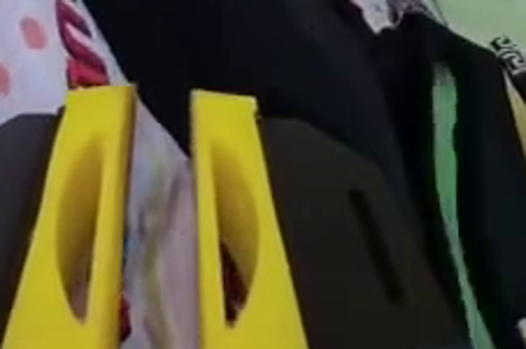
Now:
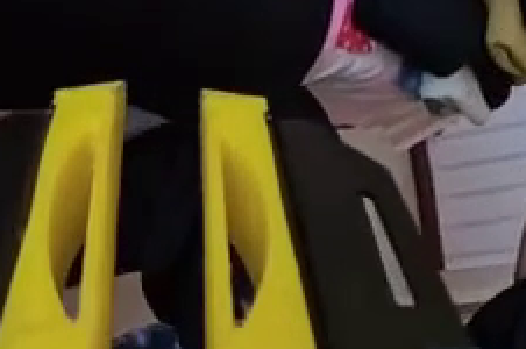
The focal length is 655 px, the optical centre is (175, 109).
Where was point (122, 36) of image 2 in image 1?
out of view
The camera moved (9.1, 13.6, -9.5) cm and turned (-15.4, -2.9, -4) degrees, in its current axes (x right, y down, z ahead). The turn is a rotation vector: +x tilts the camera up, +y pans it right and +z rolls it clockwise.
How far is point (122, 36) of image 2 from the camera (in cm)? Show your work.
Match in image 1: out of view, so can't triangulate
Depth by eye ~ 42.4 cm
